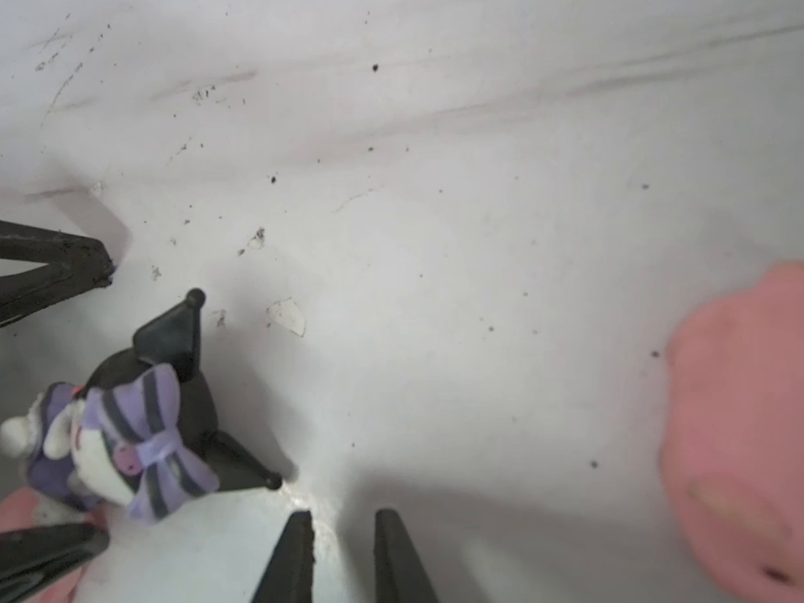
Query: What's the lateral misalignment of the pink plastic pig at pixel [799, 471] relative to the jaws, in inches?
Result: Right by 2.5 inches
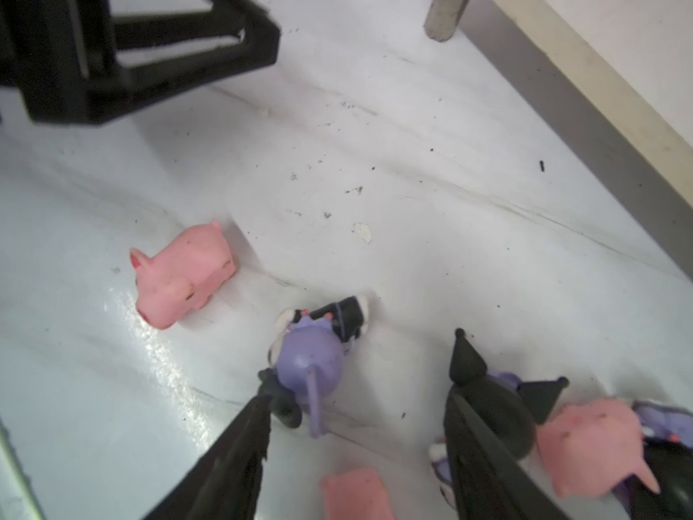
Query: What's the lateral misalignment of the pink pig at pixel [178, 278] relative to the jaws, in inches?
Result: Left by 2.8 inches
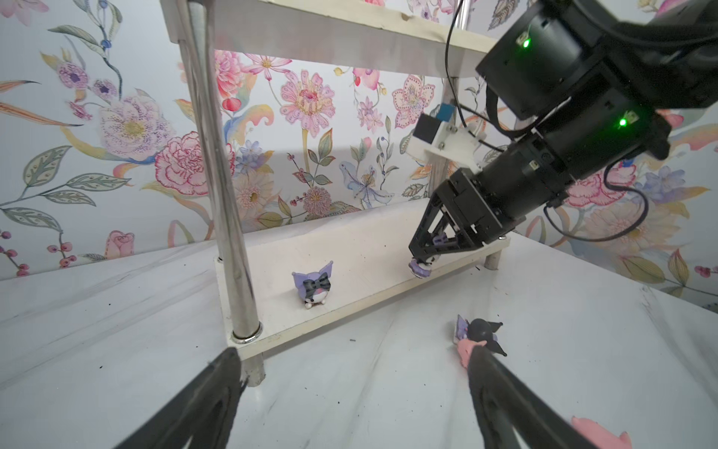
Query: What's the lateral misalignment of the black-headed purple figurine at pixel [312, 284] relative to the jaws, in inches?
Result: Left by 1.8 inches
